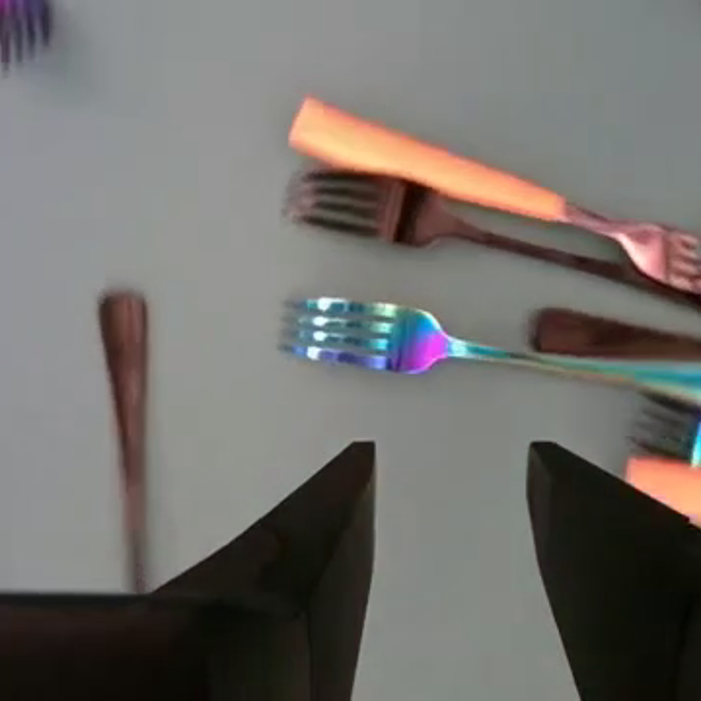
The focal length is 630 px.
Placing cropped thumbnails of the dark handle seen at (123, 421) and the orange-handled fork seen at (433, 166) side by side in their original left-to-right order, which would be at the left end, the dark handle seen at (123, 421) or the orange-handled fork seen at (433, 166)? the dark handle
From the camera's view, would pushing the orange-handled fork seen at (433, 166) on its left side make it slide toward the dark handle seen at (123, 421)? no
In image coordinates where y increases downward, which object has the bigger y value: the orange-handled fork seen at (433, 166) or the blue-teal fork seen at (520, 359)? the blue-teal fork
